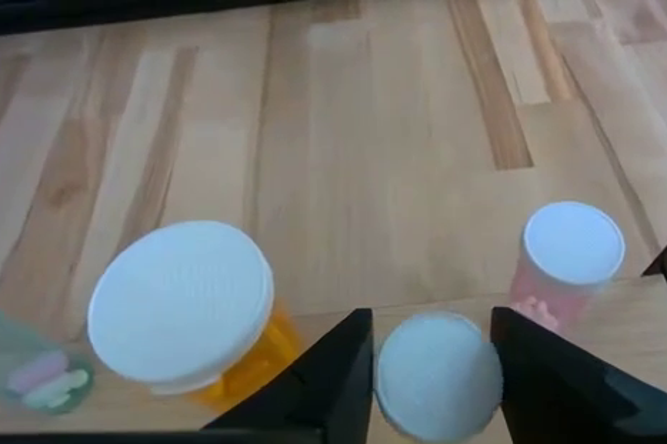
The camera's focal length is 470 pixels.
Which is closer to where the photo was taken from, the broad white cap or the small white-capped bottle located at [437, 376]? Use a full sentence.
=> Between the broad white cap and the small white-capped bottle located at [437, 376], the one more in the foreground is the small white-capped bottle.
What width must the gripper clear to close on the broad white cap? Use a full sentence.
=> The broad white cap is approximately 0.04m in width.
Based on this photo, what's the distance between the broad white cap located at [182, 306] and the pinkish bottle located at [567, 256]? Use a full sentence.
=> A string stretched from the broad white cap to the pinkish bottle located at [567, 256] would measure 0.10m.
